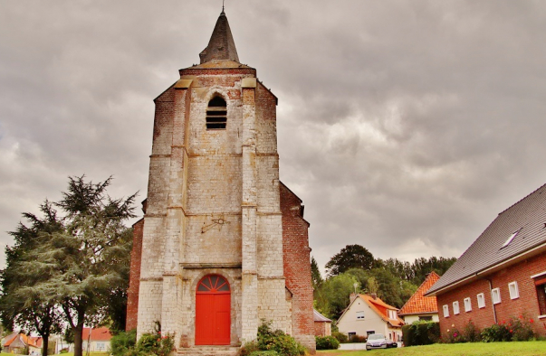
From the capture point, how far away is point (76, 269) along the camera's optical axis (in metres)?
23.1

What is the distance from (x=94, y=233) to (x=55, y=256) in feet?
6.83

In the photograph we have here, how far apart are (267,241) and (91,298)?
8963 millimetres

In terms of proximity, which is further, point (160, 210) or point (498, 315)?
point (160, 210)

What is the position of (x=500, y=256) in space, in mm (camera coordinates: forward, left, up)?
(18573, -8620, -2970)

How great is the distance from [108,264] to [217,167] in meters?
7.68

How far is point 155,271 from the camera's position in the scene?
21.4 metres

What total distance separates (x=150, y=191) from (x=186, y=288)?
4.99 meters

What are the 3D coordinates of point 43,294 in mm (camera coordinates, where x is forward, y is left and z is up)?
(21195, 9945, -5046)

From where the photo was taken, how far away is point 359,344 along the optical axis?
4685cm

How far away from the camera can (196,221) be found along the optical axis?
22.3 metres

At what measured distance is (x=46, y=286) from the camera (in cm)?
2160

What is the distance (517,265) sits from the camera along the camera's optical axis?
17.2 meters

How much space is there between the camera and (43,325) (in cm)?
2447

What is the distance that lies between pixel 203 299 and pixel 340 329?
37.2 meters

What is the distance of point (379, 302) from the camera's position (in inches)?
2170

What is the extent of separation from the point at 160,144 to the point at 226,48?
23.6ft

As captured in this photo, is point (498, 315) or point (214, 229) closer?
point (498, 315)

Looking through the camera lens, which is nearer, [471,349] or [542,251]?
[471,349]

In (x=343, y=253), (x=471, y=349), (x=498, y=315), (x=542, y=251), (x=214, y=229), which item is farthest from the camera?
(x=343, y=253)

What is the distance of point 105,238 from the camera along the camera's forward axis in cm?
2527

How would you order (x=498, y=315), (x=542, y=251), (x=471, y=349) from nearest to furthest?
(x=471, y=349)
(x=542, y=251)
(x=498, y=315)

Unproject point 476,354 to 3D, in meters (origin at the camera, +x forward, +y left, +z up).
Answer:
(10.77, -4.47, -3.89)
